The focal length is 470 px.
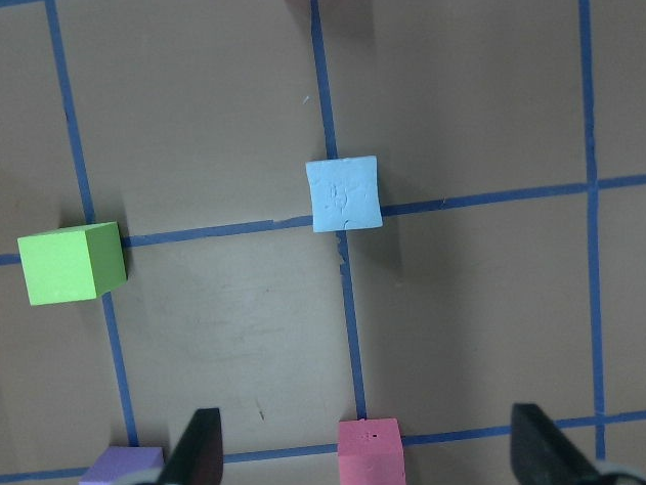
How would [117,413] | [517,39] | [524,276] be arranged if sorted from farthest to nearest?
[117,413], [524,276], [517,39]

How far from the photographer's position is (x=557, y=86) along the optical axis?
1.423 feet

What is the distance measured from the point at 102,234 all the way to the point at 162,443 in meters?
0.228

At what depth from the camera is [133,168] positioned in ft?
1.497

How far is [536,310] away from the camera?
46.4 centimetres

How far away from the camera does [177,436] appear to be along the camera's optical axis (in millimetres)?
495

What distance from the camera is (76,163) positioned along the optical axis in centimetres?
45.7

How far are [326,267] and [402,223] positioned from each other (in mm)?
86

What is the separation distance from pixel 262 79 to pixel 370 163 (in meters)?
0.138

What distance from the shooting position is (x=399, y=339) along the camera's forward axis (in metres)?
0.473

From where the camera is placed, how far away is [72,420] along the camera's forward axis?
0.496m

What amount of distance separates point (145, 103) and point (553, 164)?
15.20 inches

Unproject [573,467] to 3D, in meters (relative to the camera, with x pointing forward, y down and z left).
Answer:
(0.109, 0.052, -0.058)

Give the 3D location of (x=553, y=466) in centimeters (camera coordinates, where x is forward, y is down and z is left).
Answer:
(11.6, 5.5, -5.7)

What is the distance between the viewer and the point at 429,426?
1.591ft

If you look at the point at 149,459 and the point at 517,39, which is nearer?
the point at 517,39

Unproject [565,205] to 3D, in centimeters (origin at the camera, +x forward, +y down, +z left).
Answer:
(44.9, -3.5, -23.0)

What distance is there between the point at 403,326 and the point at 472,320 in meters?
0.068

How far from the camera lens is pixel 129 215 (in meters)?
0.463

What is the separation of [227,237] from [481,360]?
0.918ft

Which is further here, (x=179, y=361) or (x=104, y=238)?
(x=179, y=361)

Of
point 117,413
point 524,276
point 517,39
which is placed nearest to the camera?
point 517,39

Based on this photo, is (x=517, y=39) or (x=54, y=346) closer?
(x=517, y=39)
